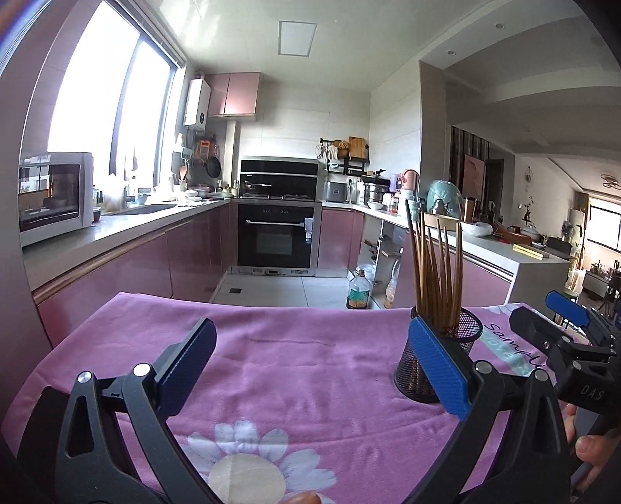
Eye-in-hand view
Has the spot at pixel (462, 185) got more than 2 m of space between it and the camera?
Yes.
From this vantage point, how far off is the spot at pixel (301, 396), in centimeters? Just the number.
25.1
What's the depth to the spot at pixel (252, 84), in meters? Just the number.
2.172
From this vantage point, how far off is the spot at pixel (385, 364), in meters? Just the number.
0.316
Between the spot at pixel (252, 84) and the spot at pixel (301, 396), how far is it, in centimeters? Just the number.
289.7
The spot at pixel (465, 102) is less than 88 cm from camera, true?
No.
